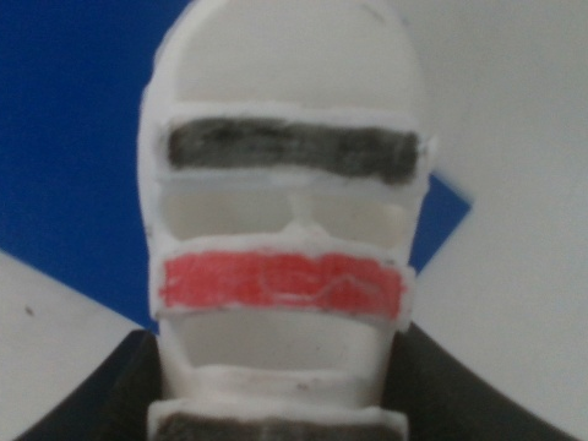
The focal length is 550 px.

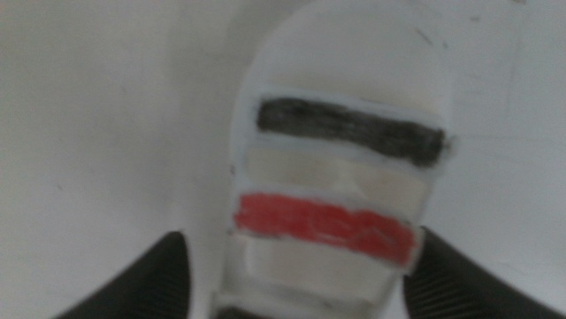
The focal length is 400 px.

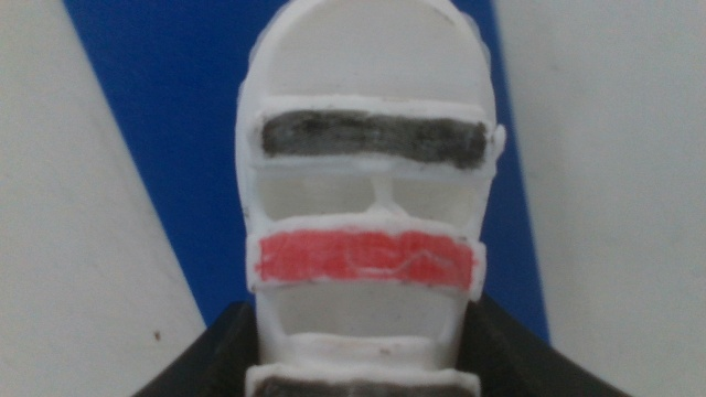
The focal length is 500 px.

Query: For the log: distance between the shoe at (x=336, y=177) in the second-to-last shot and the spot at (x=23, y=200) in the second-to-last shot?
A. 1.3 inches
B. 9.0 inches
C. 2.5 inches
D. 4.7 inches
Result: D
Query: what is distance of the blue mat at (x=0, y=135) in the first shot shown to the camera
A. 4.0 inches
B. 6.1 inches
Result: B
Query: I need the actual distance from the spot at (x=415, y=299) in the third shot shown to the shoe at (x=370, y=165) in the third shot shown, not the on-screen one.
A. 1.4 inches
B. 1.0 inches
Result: B
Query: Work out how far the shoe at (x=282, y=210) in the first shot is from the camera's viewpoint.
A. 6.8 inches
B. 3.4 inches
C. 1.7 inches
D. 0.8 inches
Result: B
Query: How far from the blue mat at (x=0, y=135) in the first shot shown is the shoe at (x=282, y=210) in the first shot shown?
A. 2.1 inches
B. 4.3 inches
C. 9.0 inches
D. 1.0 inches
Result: B
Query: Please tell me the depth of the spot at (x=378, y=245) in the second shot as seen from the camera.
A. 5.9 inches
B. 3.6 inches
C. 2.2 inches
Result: B
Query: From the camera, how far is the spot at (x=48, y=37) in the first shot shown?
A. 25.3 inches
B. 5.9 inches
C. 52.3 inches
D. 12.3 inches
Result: B
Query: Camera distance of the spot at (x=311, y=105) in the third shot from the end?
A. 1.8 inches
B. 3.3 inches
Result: B
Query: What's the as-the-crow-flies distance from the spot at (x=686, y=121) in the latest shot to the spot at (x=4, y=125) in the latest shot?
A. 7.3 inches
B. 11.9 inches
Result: A
